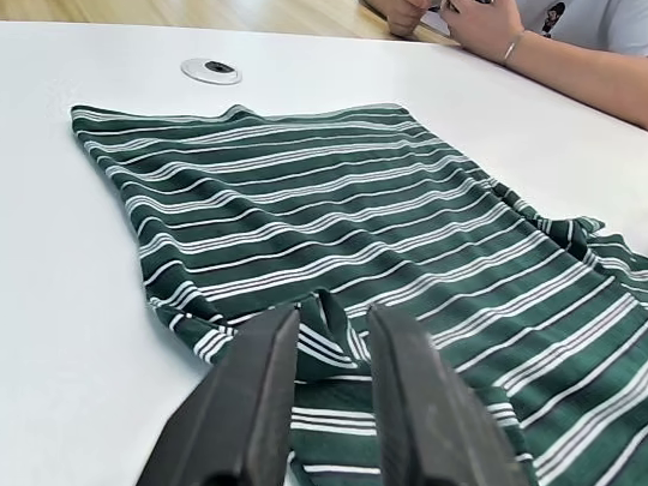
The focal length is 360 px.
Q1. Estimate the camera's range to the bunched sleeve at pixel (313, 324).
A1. 16.7 centimeters

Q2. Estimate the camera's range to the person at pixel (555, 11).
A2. 70.2 centimeters

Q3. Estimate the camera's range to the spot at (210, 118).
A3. 30.7 centimeters

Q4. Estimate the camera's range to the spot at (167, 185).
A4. 23.4 centimeters

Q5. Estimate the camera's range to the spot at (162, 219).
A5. 21.0 centimeters

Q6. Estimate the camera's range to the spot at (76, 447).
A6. 12.4 centimeters

